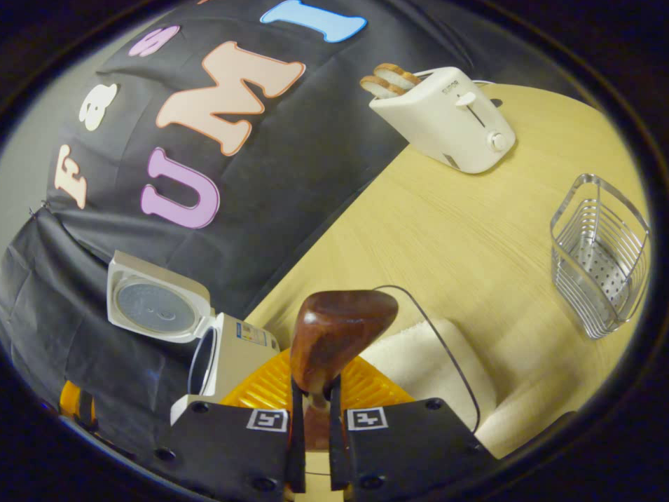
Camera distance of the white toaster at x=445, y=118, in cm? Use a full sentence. The white toaster at x=445, y=118 sits 20.7 centimeters from the camera.
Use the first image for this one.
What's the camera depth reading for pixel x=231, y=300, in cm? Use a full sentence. In camera coordinates, pixel x=231, y=300 has a depth of 79.9 centimeters.
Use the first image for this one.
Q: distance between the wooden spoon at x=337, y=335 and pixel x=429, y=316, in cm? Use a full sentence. The vector from the wooden spoon at x=337, y=335 to pixel x=429, y=316 has a length of 23.2 centimeters.
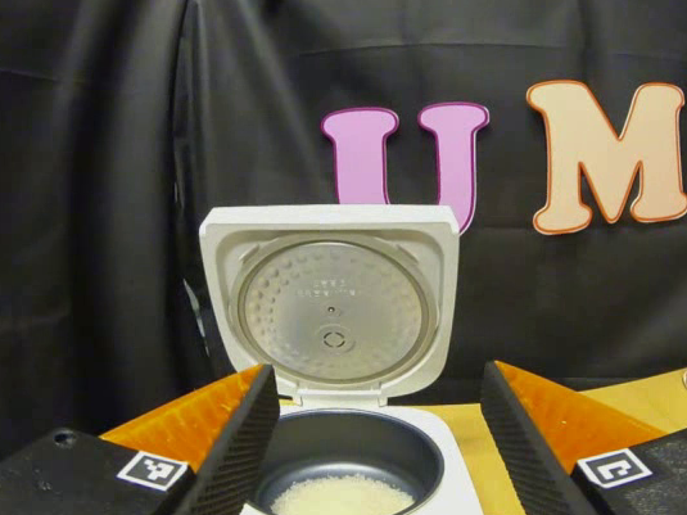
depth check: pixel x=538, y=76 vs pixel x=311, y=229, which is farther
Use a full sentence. Of the pair pixel x=538, y=76 and pixel x=311, y=229, the one farther out is pixel x=538, y=76.
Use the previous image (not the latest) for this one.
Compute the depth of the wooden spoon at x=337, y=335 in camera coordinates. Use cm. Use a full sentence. The wooden spoon at x=337, y=335 lies at roughly 7.0 centimeters from the camera.
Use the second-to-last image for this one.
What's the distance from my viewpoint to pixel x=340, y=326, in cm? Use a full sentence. The range from the camera to pixel x=340, y=326 is 6.8 centimeters.
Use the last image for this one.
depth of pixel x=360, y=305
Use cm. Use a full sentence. The camera's distance to pixel x=360, y=305 comes out to 37.4 centimeters.
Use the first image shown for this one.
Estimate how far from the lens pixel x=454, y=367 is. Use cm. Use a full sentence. The range from the camera to pixel x=454, y=367 is 18.8 centimeters.
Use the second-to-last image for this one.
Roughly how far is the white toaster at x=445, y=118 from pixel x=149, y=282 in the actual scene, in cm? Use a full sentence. The straight-line distance between the white toaster at x=445, y=118 and pixel x=149, y=282 is 52.2 centimeters.
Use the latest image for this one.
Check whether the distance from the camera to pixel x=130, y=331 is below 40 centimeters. nope
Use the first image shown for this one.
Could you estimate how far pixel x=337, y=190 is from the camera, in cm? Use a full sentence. From the lens, pixel x=337, y=190 is about 64.6 centimeters away.
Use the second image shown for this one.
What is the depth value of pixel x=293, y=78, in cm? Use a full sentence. The camera sees pixel x=293, y=78 at a depth of 73.0 centimeters.
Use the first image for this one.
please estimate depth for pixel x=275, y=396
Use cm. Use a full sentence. From where the picture was taken, pixel x=275, y=396 is about 7.9 centimeters away.
